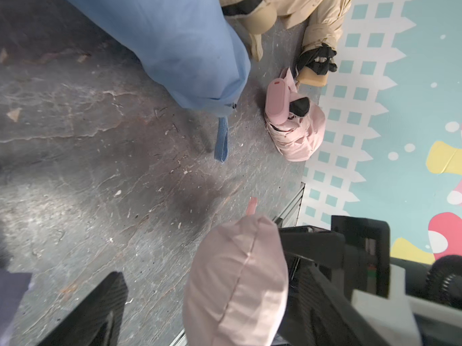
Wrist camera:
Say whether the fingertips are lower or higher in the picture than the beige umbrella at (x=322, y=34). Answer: Lower
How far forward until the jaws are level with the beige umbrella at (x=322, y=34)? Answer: Approx. 0.346 meters
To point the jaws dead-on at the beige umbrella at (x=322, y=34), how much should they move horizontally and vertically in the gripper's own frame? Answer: 0.182 meters right; 0.091 meters up
